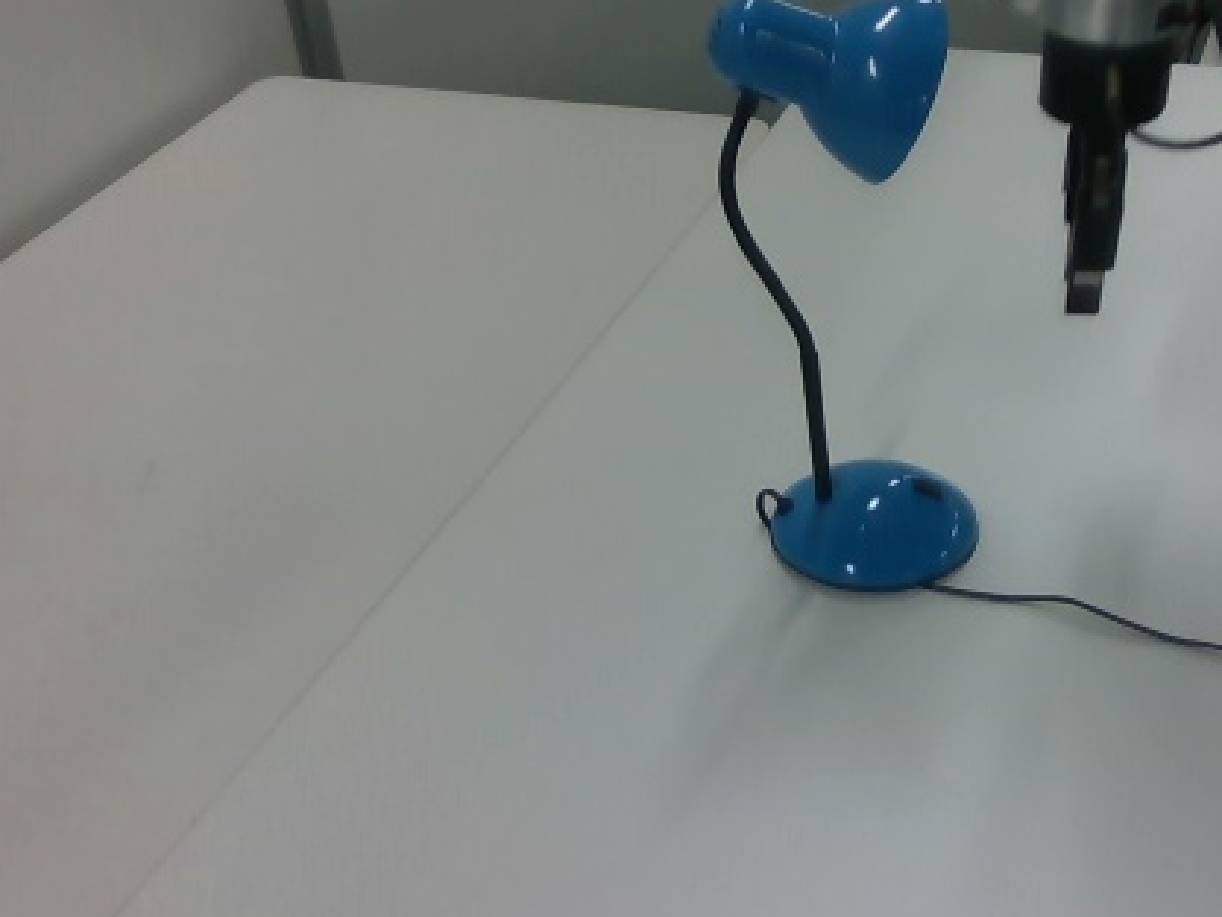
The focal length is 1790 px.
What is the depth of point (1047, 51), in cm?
102.6
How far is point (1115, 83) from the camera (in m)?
1.008
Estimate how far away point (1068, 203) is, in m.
1.067
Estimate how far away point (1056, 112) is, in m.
1.034
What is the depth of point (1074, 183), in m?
1.062
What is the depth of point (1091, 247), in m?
1.069
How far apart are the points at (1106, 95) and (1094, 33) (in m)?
0.039
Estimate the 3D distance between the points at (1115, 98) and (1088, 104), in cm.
1.5
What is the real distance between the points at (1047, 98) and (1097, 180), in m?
0.057
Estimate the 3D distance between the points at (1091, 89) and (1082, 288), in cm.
13.0
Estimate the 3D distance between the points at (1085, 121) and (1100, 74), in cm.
2.9
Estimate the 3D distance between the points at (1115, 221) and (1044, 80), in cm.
9.2
